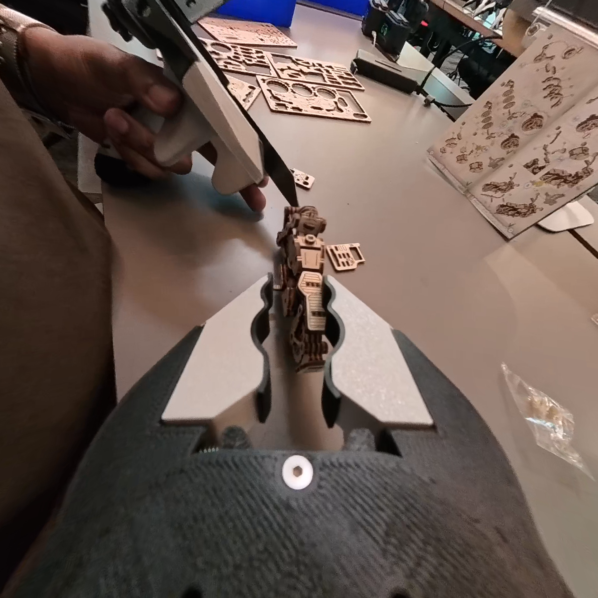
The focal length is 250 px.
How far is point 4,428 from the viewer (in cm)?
9.7

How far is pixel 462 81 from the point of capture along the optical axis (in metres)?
1.74

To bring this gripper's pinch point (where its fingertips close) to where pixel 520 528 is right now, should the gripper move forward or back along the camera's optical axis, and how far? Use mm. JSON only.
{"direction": "back", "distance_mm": 107}

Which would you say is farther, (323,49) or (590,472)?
(323,49)

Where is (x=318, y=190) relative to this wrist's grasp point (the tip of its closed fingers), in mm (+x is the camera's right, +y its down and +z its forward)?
(22, -106, 126)

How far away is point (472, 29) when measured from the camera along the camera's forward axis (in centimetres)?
146.5

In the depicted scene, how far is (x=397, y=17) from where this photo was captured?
1.917ft

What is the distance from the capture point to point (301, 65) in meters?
0.44

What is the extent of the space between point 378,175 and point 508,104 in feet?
0.59

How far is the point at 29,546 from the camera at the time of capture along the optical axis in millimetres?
115

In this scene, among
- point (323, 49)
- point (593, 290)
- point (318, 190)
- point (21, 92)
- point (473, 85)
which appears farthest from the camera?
point (473, 85)

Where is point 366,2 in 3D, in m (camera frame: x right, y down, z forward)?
(0.196, -0.859, 0.727)

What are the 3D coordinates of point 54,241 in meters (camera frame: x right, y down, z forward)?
(-0.133, -0.031, 0.136)

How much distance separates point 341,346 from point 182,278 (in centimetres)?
14.5

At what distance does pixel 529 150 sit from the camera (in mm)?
308

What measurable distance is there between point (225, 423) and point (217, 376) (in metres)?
0.01

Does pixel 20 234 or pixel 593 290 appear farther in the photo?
pixel 593 290

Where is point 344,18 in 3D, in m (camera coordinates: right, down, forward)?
(0.124, -0.767, 0.685)

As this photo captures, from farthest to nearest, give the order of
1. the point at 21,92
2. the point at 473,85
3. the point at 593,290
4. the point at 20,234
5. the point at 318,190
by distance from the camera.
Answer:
1. the point at 473,85
2. the point at 593,290
3. the point at 318,190
4. the point at 21,92
5. the point at 20,234

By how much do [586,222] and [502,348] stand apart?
36.4cm

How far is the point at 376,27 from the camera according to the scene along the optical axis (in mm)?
626

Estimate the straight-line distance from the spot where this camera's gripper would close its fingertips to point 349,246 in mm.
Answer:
108

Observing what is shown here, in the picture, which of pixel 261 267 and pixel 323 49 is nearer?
pixel 261 267

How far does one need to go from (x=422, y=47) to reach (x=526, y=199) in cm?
243.8

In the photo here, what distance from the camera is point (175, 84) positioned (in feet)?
0.48

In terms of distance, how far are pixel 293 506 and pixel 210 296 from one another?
15.7cm

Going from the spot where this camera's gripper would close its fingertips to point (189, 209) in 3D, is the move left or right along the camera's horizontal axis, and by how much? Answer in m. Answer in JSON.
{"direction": "left", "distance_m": 0.096}
